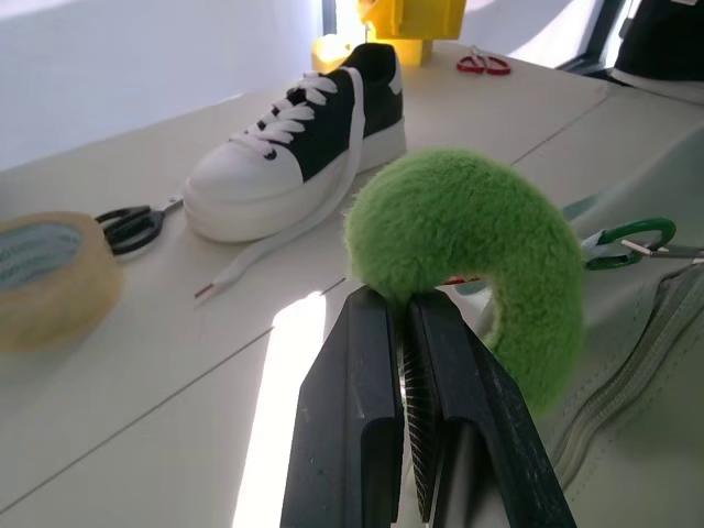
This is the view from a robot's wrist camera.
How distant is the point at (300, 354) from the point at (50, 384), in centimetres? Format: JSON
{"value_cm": 16.0}
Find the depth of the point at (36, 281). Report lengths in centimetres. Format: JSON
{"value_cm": 28.5}
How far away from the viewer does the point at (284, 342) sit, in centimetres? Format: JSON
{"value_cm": 29.4}
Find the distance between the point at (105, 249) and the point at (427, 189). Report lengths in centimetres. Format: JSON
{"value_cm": 31.3}
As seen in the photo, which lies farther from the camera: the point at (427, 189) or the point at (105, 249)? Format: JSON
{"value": "point at (105, 249)"}
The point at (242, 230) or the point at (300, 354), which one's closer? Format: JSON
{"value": "point at (300, 354)"}
